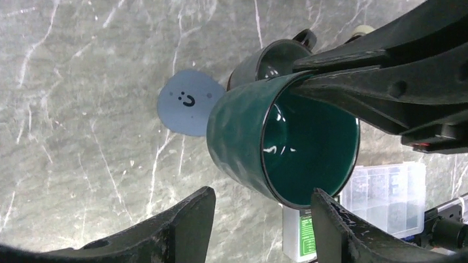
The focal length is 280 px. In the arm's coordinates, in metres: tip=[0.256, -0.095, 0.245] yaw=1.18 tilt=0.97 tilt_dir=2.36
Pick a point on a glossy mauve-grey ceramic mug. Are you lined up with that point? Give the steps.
Glossy mauve-grey ceramic mug: pixel (278, 61)
Where the gripper would land if lowered straight down: (177, 169)
Gap right in the picture ~ 0.111 m
Gap up in the picture ~ 0.135 m
Picture right, in the arm's axes = (cos(yaw), sin(yaw)) = (cos(1.18), sin(1.18)) = (0.381, 0.925)
Picture up, in the arm's axes = (-sin(yaw), cos(yaw)) = (-0.925, 0.381)
Move = gap right * picture right + gap up * picture up = 0.111 * (0.381, 0.925) + 0.135 * (-0.925, 0.381) = (-0.083, 0.154) m
New position = tip + move = (0.256, -0.095) + (-0.083, 0.154) = (0.173, 0.059) m
Distance to move = sqrt((-0.083)**2 + 0.154**2) = 0.175 m
Lined up (within 0.02 m)? 0.175 >= 0.02, so no
